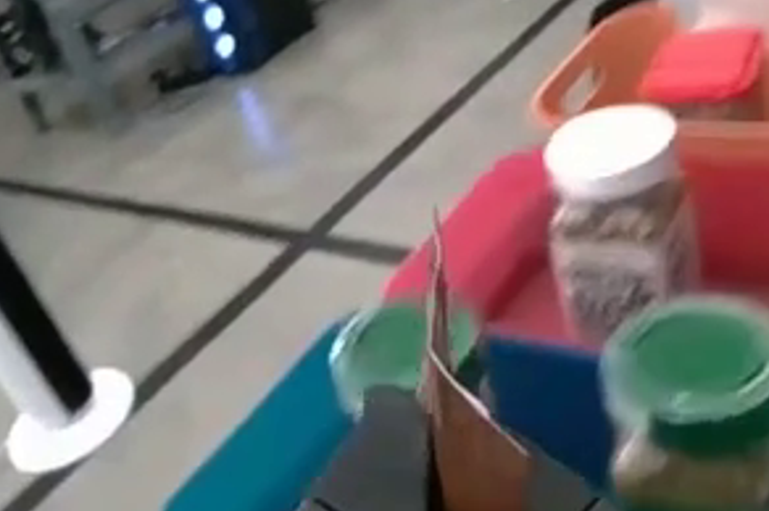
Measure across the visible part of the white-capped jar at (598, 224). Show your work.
True span ≈ 5.2 cm
Edges: (548, 233), (691, 209)
Apparent span = √((691 − 548)² + (233 − 209)²) = 145 px
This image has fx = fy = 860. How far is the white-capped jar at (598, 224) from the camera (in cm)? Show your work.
Depth = focal length × true span / apparent span = 860 × 5.2 / 145 = 30.8 cm
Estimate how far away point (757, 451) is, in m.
0.200
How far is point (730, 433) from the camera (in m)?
0.195
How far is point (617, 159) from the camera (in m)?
0.298
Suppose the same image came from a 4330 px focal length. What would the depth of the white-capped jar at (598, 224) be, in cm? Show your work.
Depth = focal length × true span / apparent span = 4330 × 5.2 / 145 = 155.3 cm
